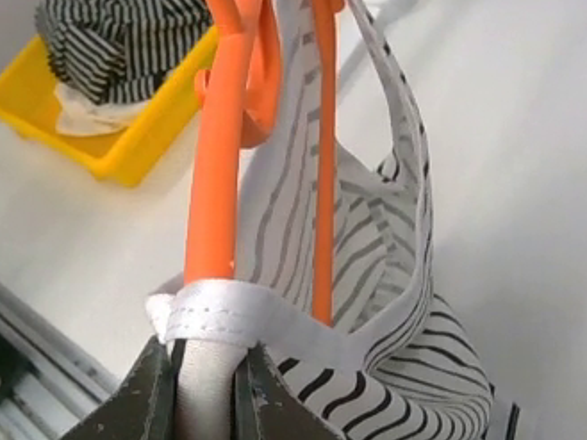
Quick sanity check: the point at column 16, row 366 more than 30 cm out from the camera?
yes

In this picture, how far from the camera is the point at column 156, row 243? Report lengths in centimeters.
From the viewpoint of this photo, the point at column 156, row 243 is 66.6 cm away.

What's the distance to the point at column 214, row 435 from the camera position? Report lengths in centimeters.
The point at column 214, row 435 appears at a camera distance of 11.0 cm.

How far is the point at column 16, row 366 to the point at column 500, row 268? Report lengths in centimeters.
The point at column 500, row 268 lies at a distance from the point at column 16, row 366 of about 43.6 cm.

Calculate the distance from the point at column 8, row 357 to the point at column 214, row 435. Report lengths in centimeters.
The distance from the point at column 8, row 357 to the point at column 214, row 435 is 59.8 cm.

i need the depth for the point at column 500, row 268
Report lengths in centimeters.
The camera sees the point at column 500, row 268 at a depth of 54.2 cm.

Need to know the nearer one: the point at column 443, row 236 or the point at column 489, row 15.
Comparing the point at column 443, row 236 with the point at column 489, row 15, the nearer to the camera is the point at column 443, row 236.

